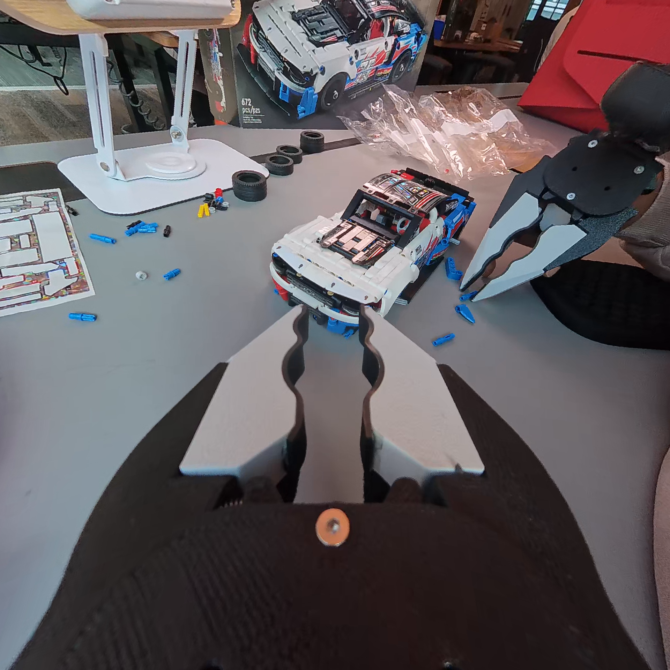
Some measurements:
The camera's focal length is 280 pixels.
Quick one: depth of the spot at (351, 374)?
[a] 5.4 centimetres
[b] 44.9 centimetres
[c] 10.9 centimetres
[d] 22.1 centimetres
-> d
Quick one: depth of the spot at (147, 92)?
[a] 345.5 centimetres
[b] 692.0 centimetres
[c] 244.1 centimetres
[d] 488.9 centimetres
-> c
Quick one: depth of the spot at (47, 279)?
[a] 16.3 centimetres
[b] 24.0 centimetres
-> b
